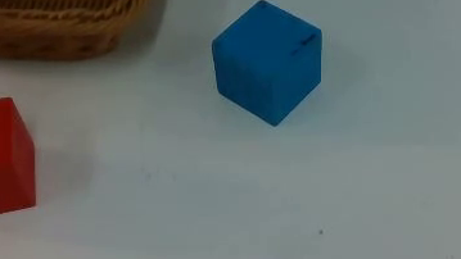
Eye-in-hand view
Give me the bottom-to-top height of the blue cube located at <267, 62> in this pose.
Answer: 5.0 cm.
